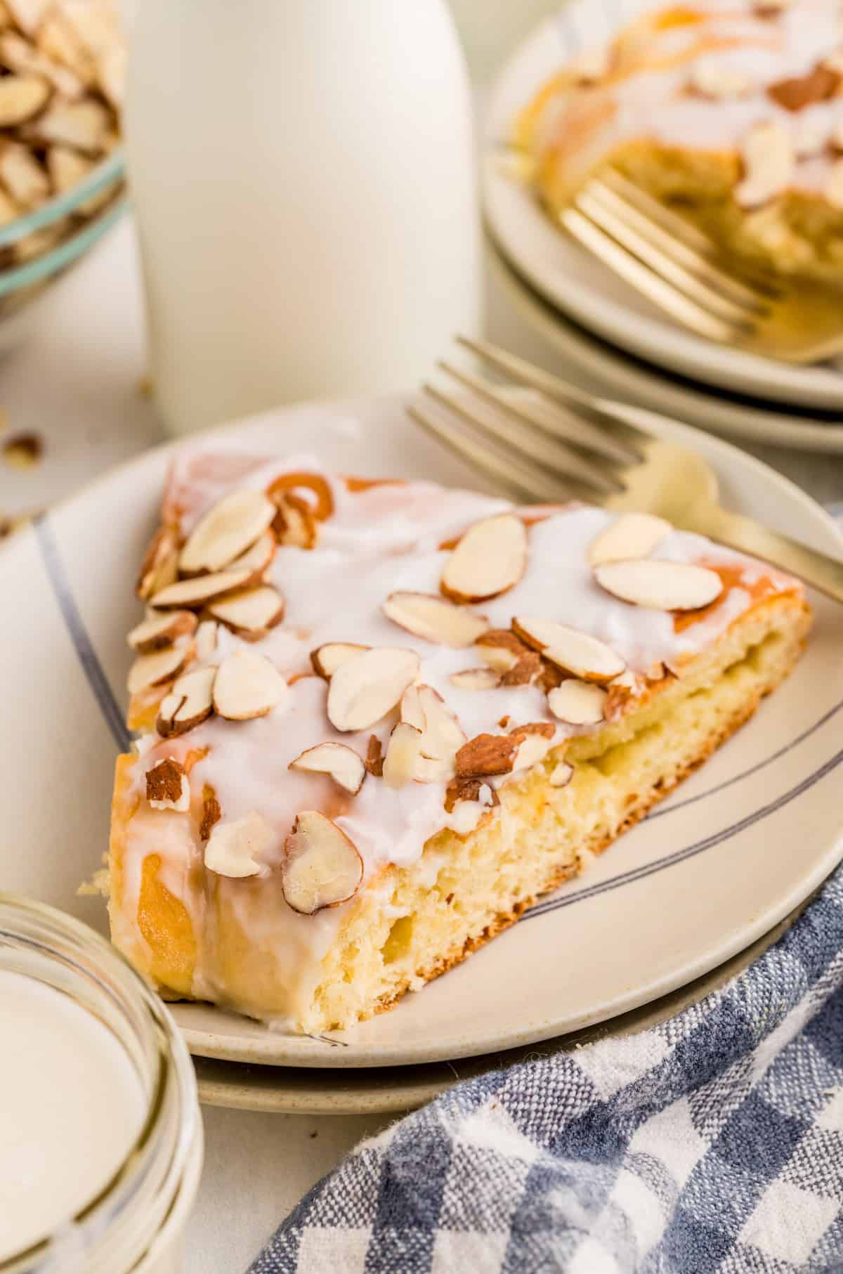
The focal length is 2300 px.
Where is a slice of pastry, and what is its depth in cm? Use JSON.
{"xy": [400, 720], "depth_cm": 34.2}
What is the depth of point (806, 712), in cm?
37.6
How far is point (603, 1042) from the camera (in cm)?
32.9
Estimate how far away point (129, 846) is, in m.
0.338
